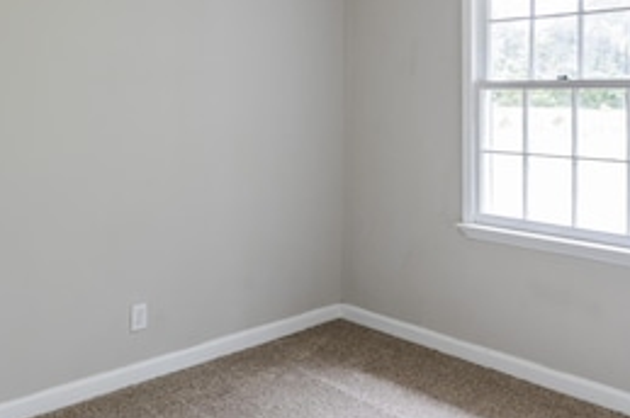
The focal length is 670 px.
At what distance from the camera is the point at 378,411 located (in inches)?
117

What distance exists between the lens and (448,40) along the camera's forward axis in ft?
11.1

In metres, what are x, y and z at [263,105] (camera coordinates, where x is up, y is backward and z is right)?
(0.58, -3.74, -0.25)

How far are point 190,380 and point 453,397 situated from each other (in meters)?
1.25

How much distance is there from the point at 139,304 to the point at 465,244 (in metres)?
1.61

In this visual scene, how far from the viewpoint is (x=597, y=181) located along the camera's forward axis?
2847 millimetres

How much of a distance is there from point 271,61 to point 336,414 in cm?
188

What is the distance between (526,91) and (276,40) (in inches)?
56.5

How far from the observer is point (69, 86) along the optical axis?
314 centimetres

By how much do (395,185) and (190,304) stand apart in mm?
1238

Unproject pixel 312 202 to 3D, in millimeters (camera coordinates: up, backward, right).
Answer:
(49, -4014, 17)

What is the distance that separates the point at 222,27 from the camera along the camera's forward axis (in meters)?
3.53

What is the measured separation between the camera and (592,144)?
2856 millimetres

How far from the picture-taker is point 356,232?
13.4 feet

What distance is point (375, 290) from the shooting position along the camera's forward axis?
397 cm

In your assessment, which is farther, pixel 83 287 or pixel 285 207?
pixel 285 207

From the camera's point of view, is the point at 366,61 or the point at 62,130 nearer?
the point at 62,130

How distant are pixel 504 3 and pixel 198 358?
2374mm

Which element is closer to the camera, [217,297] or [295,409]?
[295,409]

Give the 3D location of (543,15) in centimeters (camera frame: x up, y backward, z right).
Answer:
(93, -300, 111)

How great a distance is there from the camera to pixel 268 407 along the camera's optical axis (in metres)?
3.08
